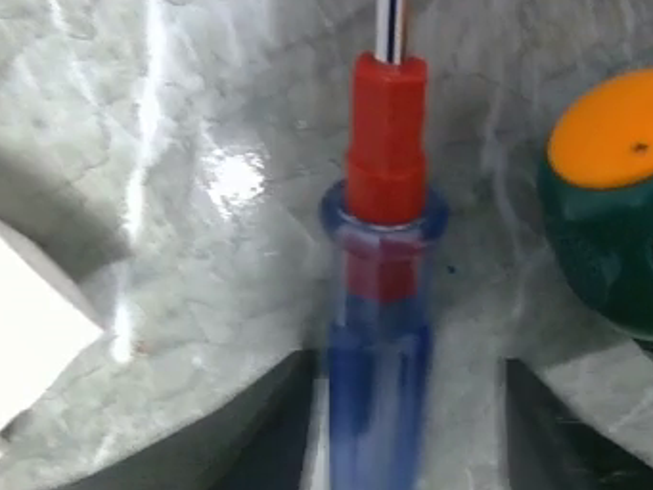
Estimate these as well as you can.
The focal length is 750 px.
Need depth of the spot at (x=148, y=347) from the camera. 16 cm
How far away does the spot at (x=311, y=96) sit from the point where this was shot? 12 cm
In this photo, does the spot at (x=629, y=226) lie less than 5 cm from the point the shot was taken from? no
Is the spot at (x=345, y=272) nearer to the point the photo was taken from than the spot at (x=571, y=368)? yes
please estimate depth for the spot at (x=115, y=150) 13 cm
What depth does the camera see the spot at (x=6, y=54) at? 13 cm
distance the spot at (x=6, y=54) and the spot at (x=345, y=272) 6 cm
dist the spot at (x=571, y=368) to the spot at (x=115, y=150)? 9 cm
